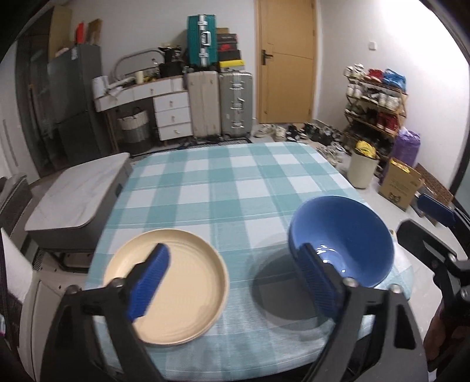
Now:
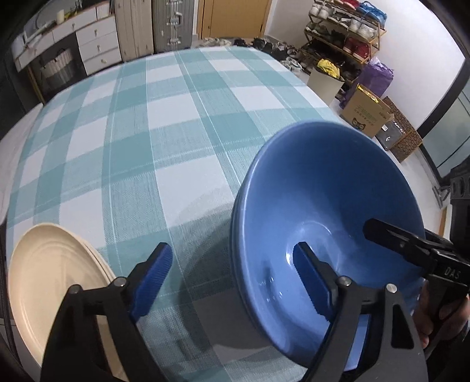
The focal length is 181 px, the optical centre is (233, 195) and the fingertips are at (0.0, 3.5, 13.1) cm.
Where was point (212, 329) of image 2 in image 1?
[268, 303]
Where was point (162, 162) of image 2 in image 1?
[249, 217]
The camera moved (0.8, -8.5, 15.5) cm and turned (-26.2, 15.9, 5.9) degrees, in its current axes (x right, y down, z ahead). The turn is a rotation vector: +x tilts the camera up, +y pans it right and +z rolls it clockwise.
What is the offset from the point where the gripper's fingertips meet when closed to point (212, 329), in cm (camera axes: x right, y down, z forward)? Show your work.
Same point in image 1: (268, 303)
Lens distortion: too large to triangulate
Depth by eye ~ 13.1 cm
Right of the camera ~ -1.9 cm
Down from the camera ~ 12.3 cm
Offset = (right, down, depth) - fingertips = (-1.9, 12.3, 13.1) - (0.0, 3.5, 13.1) = (-1.9, 8.8, 0.0) cm
Is that point where the fingertips would close? no
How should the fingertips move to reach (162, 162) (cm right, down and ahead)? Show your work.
Same point in image 1: (249, 217)
Lens distortion: too large to triangulate
Depth by eye ~ 20.0 cm
Right of the camera ~ -8.4 cm
Down from the camera ~ -3.9 cm
Offset = (right, down, depth) - fingertips = (-8.4, -3.9, 20.0) - (0.0, 3.5, 13.1) = (-8.4, -7.4, 6.9) cm
Is that point where the fingertips would close? no
